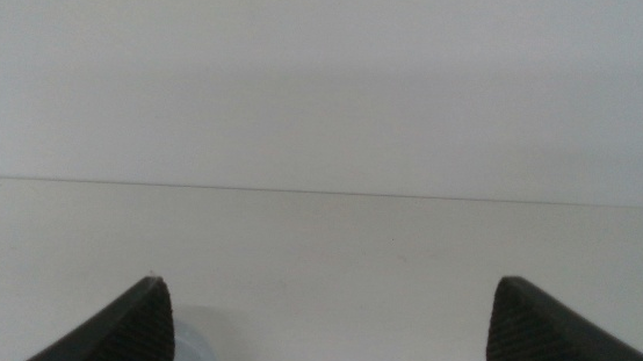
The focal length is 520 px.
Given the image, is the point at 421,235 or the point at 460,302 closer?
the point at 460,302

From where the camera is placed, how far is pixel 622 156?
55.8cm

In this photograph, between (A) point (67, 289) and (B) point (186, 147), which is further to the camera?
(B) point (186, 147)

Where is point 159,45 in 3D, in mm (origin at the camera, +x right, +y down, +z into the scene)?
(-171, -142, 550)

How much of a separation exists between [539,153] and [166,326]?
0.53 m

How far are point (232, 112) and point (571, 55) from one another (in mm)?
352

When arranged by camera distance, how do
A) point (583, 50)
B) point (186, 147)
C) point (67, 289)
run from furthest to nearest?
point (186, 147)
point (67, 289)
point (583, 50)

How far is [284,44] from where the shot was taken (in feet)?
1.74

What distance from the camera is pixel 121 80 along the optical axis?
1.927 ft

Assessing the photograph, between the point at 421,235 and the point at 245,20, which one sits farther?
the point at 421,235

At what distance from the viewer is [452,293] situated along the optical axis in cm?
52.7

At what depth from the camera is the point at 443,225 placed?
23.28 inches

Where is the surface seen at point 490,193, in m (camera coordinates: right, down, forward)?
(0.195, 0.015, 0.616)

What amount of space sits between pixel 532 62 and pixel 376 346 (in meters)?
0.31

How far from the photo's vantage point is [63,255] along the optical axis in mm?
595

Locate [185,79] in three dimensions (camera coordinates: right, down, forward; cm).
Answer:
(-15.0, -11.1, 57.2)

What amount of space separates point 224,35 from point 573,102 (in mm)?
358

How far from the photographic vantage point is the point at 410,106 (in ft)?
1.84

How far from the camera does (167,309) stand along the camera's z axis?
11.4cm

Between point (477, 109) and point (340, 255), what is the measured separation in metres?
0.21

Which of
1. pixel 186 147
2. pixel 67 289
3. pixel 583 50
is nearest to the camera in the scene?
pixel 583 50

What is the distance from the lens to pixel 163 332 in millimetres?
110

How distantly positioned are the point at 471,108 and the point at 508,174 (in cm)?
9.5
